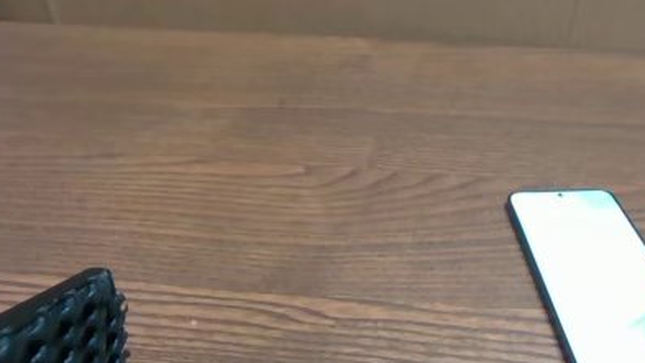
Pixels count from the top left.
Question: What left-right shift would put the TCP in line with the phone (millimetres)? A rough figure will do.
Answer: right by 127

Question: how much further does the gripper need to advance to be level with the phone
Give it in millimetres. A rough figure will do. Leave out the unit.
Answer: 159

